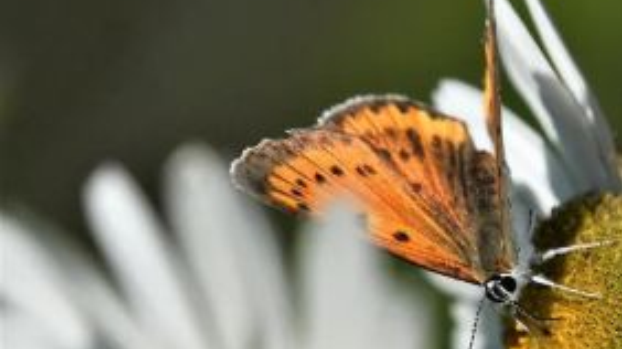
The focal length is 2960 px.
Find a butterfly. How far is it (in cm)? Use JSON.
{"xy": [404, 182], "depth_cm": 14.9}
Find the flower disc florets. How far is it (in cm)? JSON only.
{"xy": [616, 341], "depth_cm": 14.9}
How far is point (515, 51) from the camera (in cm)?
15.3
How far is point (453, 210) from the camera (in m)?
0.149
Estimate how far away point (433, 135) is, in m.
0.147
